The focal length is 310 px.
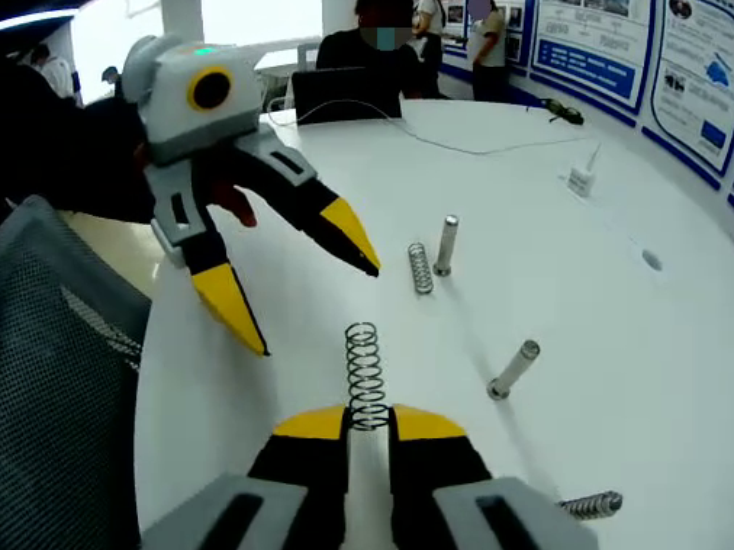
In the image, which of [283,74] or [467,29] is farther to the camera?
[467,29]

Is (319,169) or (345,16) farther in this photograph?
(345,16)

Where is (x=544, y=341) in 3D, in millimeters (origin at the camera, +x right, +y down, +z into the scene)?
(144, 56, 215)

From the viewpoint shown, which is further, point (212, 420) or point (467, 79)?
point (467, 79)

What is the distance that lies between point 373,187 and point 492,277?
191 millimetres

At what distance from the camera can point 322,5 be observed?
3.01 meters

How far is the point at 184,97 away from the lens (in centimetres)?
12.0

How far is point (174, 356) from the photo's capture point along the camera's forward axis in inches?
8.11

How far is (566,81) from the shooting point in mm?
1724

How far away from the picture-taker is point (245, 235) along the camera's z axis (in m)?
0.31

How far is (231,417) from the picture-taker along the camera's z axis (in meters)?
0.18

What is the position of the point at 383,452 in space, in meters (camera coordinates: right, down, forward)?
(0.010, 0.109, 0.165)

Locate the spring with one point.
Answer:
(366, 372)

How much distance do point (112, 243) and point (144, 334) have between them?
210.2 centimetres

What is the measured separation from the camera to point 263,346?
12.8cm

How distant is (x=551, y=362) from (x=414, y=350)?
4.43 inches

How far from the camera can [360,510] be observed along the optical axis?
138mm

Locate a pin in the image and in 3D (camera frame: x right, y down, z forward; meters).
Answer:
[447, 245], at (0.067, -0.024, 0.246)

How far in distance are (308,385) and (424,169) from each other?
0.34m
